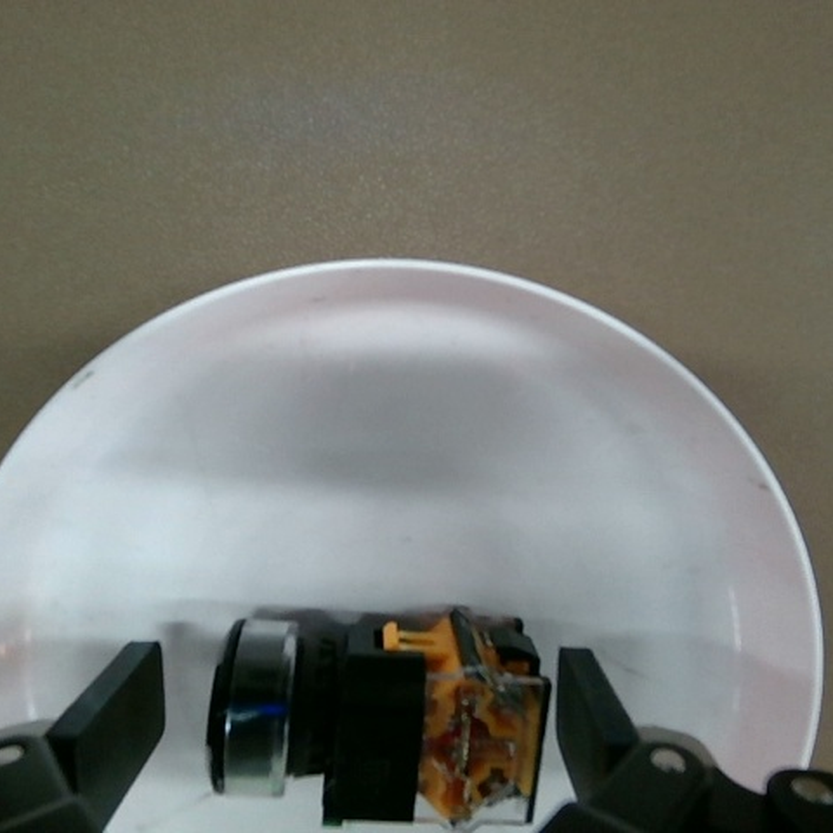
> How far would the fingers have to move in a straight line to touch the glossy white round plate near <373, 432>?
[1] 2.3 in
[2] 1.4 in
1
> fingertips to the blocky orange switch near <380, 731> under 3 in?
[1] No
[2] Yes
2
